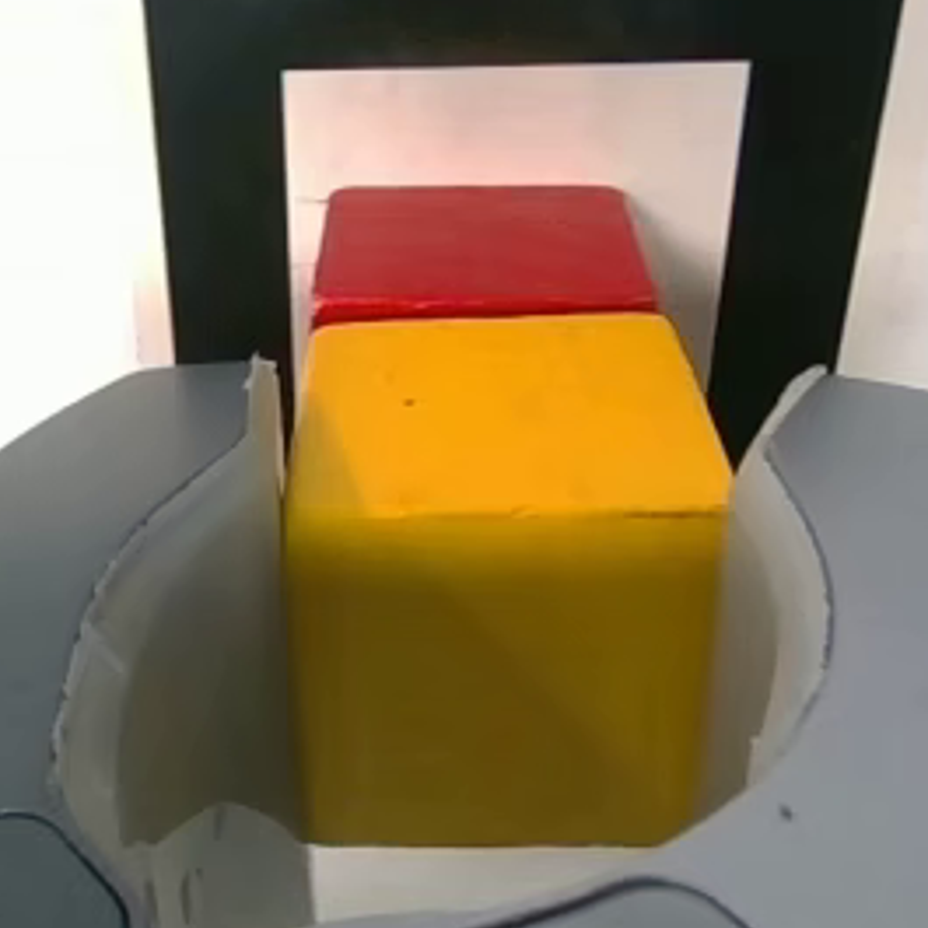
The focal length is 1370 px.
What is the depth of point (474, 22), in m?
0.179
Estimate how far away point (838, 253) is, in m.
0.191
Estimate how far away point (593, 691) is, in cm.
11.8
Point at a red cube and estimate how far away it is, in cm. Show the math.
Pixel: (481, 250)
Edge pixels: (321, 257), (639, 244)
Span in pixels = √((639 − 321)² + (257 − 244)²) = 318 px
True span ≈ 3.8 cm
Depth = focal length × true span / span in pixels = 1370 × 3.8 / 318 = 16.4 cm
